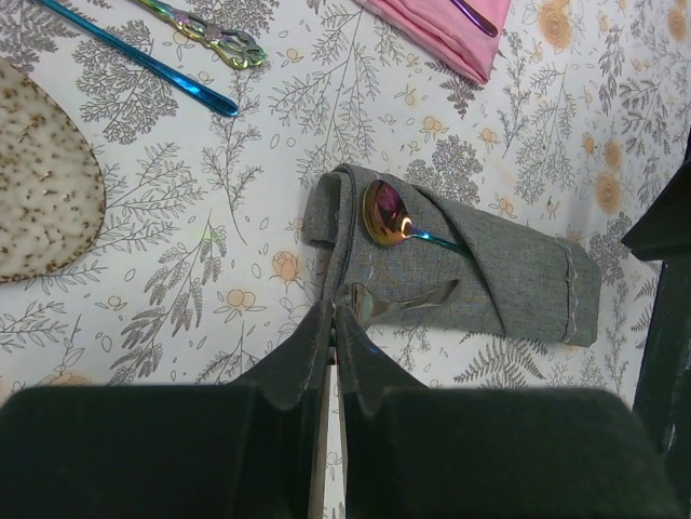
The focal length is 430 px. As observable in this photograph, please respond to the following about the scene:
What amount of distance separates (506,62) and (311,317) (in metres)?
0.353

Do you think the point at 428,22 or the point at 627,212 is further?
the point at 627,212

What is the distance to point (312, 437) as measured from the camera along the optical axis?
0.215 feet

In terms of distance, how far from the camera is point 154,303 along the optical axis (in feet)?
0.801

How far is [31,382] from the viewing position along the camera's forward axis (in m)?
0.217

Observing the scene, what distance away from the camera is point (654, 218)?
31.8cm

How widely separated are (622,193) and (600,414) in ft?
1.618

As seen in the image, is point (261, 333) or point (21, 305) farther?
point (261, 333)

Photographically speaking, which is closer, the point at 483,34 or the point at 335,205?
the point at 335,205

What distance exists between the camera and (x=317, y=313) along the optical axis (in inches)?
5.23

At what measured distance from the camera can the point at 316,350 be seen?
9.9 cm

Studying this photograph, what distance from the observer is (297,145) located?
0.287 m

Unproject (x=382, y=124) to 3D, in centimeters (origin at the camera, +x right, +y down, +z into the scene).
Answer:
(3.4, -10.3, 31.6)

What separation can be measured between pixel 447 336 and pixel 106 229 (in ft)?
0.808

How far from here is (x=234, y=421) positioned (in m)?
0.033

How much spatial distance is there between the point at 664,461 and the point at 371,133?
1.485 feet

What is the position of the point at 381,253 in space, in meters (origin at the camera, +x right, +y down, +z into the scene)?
(0.029, -0.006, 0.280)
